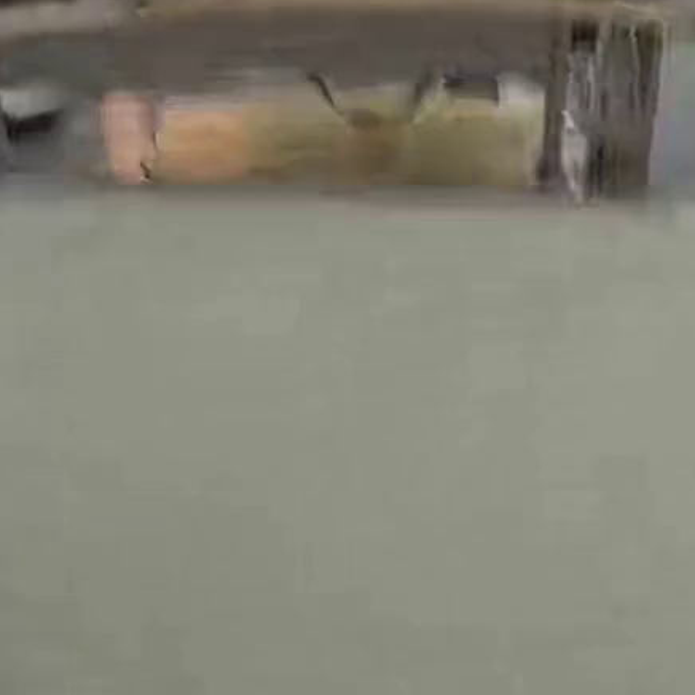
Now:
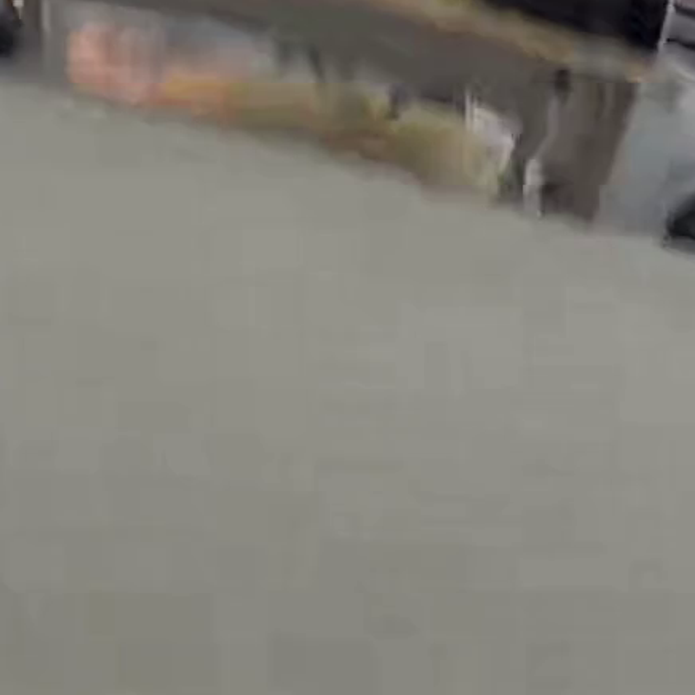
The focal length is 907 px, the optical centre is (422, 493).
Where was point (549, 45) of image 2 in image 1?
[547, 1]
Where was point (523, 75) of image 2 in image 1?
[535, 40]
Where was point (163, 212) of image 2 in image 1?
[94, 334]
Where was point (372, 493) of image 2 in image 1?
out of view
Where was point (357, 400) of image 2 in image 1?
[317, 574]
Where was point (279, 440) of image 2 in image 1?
[201, 677]
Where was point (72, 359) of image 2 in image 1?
out of view
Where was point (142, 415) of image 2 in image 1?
[23, 675]
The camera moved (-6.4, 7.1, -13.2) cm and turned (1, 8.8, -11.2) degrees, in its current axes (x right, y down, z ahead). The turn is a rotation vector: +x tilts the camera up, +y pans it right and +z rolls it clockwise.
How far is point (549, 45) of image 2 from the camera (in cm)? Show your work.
Same point in image 1: (547, 1)
Lens distortion: too large to triangulate
Depth: about 96.7 cm
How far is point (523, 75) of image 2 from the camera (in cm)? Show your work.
Same point in image 1: (535, 40)
Lens distortion: too large to triangulate
Depth: about 107.6 cm
